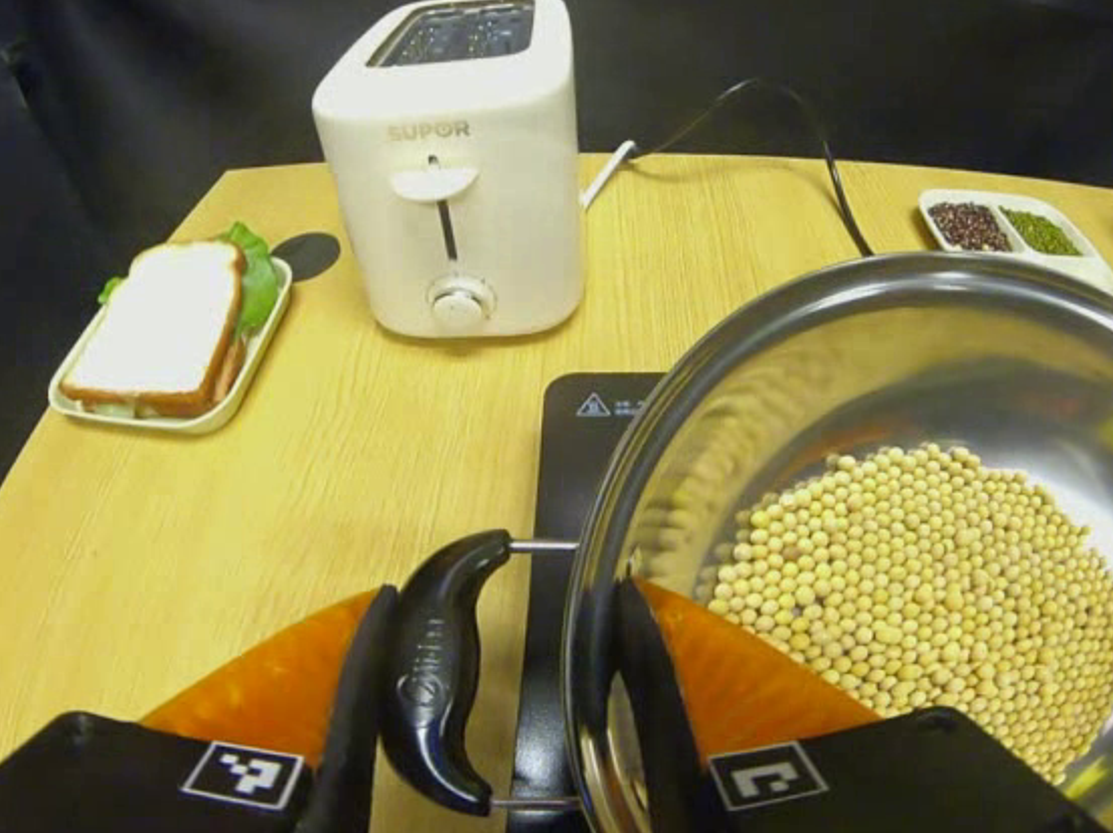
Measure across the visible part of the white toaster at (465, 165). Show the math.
True size ≈ 11.2 cm
Edges: (332, 173), (577, 160)
Apparent size = sqrt((577 - 332)^2 + (173 - 160)^2) = 245 px
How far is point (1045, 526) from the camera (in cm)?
17.9
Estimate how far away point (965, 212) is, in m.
0.400
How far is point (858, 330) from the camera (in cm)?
19.1
